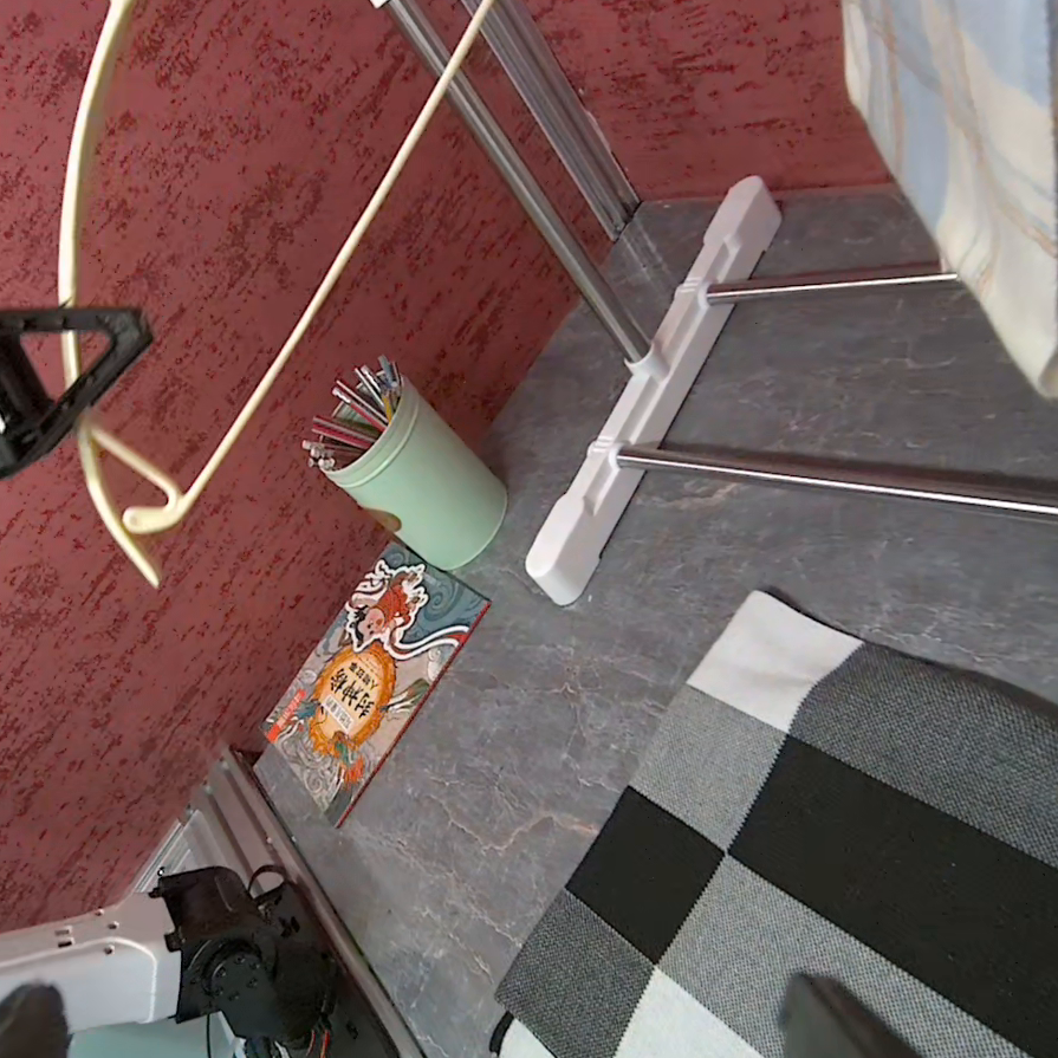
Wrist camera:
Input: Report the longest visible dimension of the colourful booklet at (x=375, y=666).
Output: approximately 23 centimetres
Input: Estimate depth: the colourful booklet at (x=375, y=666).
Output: approximately 77 centimetres
